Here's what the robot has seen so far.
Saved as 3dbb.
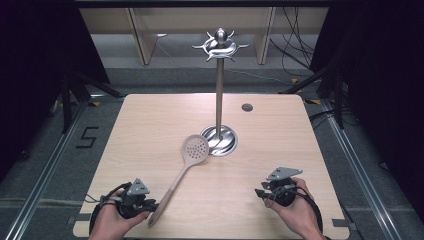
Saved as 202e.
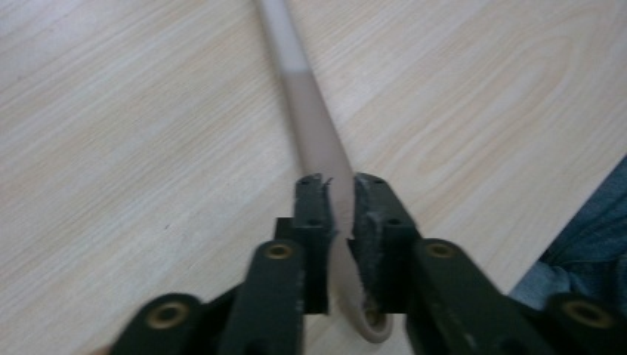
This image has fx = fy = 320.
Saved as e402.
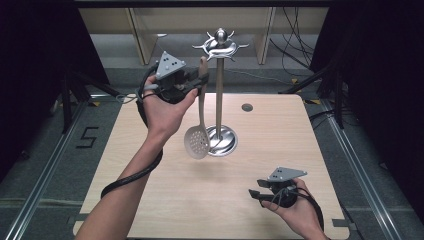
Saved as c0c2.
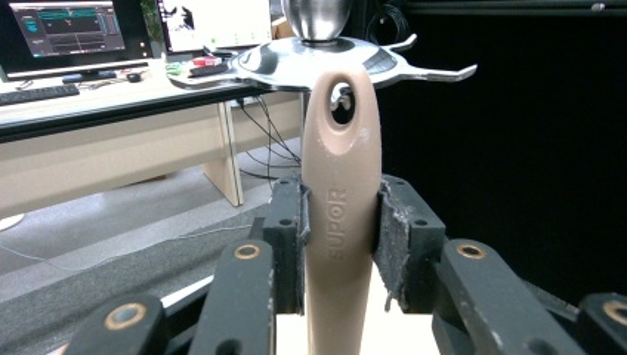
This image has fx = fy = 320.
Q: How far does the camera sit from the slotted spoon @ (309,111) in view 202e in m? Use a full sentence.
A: The slotted spoon @ (309,111) in view 202e lies at roughly 0.153 m from the camera.
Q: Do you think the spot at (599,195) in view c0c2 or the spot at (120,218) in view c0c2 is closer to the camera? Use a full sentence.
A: Between the spot at (599,195) in view c0c2 and the spot at (120,218) in view c0c2, the one closer to the camera is the spot at (599,195) in view c0c2.
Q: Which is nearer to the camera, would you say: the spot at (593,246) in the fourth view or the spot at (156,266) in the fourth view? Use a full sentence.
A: Comparing the spot at (593,246) in the fourth view and the spot at (156,266) in the fourth view, the smaller distance from the camera belongs to the spot at (593,246) in the fourth view.
